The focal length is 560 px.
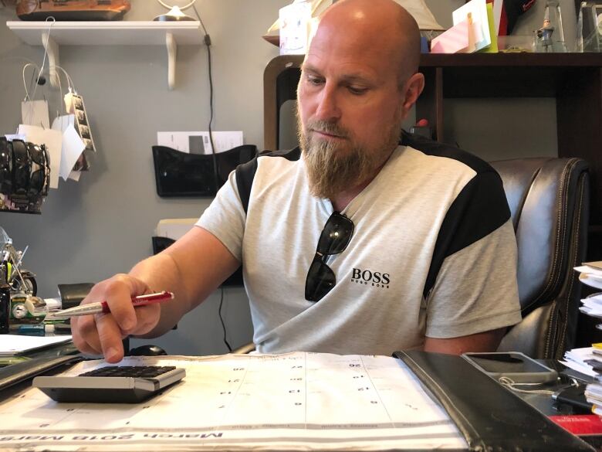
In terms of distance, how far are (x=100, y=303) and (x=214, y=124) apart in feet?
4.34

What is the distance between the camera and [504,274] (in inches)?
39.8

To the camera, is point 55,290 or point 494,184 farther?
point 55,290

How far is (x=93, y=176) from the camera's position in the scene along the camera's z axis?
191 centimetres

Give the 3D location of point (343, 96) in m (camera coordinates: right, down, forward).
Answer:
(0.09, -0.26, 1.12)

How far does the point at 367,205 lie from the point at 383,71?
29cm

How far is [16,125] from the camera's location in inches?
75.9

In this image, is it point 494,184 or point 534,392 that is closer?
point 534,392

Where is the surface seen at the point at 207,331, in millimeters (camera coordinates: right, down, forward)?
(-320, 361, 1932)

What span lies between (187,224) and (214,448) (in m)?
1.54

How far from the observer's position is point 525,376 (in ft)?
1.96

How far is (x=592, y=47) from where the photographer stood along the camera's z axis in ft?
5.79

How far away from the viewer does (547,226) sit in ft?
3.58

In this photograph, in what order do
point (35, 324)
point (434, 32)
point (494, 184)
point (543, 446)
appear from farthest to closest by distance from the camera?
1. point (434, 32)
2. point (35, 324)
3. point (494, 184)
4. point (543, 446)

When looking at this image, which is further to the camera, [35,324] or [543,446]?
[35,324]

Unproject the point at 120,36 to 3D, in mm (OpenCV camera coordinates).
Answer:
(-595, -621, 1846)

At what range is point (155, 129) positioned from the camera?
1.92 m

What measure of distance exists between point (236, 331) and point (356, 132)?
1021 millimetres

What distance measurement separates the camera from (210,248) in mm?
1136

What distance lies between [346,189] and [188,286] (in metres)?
0.37

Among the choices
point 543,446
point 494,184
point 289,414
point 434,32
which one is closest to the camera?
point 543,446

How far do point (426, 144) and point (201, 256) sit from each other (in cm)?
52

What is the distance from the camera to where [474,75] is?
1.71 m
